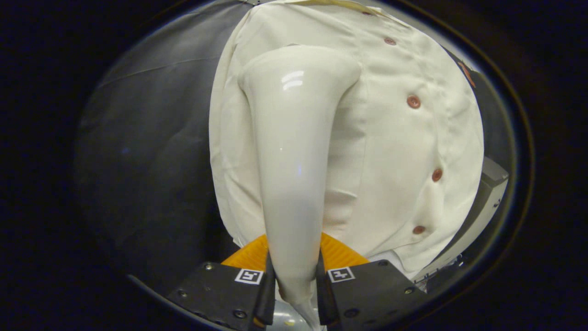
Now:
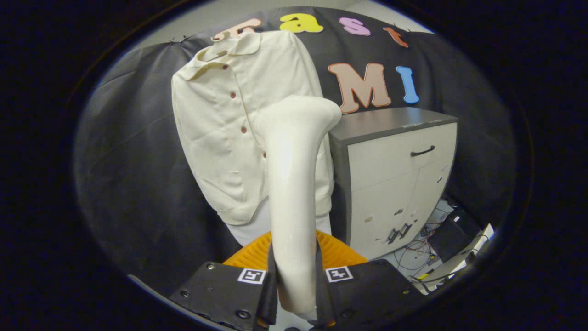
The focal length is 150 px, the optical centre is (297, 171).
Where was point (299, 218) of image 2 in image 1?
moved
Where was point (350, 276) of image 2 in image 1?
on the gripper
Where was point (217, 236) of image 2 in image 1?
[214, 254]
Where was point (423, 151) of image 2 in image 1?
out of view
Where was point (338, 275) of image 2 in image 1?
on the gripper
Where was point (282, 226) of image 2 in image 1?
moved
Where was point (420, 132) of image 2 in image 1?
out of view
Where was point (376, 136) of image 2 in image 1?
out of view
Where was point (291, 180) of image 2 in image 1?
moved
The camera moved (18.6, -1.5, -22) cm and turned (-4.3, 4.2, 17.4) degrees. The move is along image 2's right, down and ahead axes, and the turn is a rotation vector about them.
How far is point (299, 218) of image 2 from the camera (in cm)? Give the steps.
In image 1: it moved, so can't triangulate
Depth by eye: about 9.6 cm
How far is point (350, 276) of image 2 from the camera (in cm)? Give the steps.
In image 1: it moves with the camera, so can't triangulate
Depth by eye: about 5.8 cm
